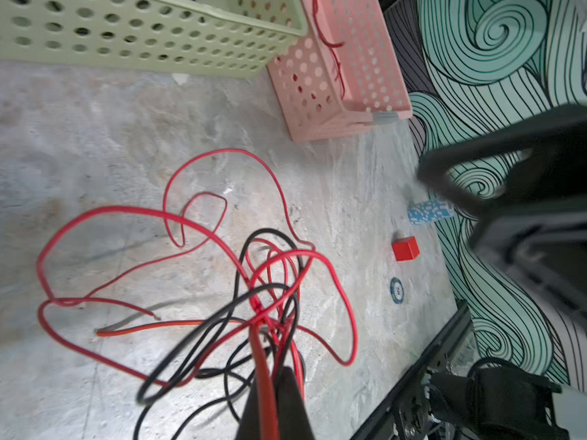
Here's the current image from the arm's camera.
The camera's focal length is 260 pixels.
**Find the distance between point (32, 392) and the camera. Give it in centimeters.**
13.7 centimeters

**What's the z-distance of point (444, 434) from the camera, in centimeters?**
39.7 centimeters

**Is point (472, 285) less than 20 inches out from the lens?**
no

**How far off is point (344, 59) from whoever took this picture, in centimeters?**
47.2 centimeters

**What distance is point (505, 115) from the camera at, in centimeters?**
58.8 centimeters

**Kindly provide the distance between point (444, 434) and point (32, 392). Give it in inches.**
19.6 inches

